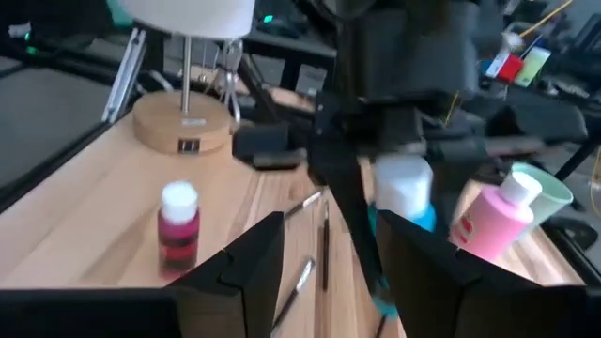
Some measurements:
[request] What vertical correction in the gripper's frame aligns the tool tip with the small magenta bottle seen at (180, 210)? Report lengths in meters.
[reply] down 0.059 meters
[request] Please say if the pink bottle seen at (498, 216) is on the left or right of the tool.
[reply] right
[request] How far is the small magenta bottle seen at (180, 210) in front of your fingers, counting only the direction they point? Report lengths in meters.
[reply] 0.116 meters
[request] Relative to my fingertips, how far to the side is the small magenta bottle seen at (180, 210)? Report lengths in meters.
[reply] left 0.110 meters
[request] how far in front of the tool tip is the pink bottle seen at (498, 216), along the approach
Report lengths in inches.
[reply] 6.0 inches
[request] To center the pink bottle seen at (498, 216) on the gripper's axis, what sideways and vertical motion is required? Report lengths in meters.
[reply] right 0.168 meters, down 0.084 meters
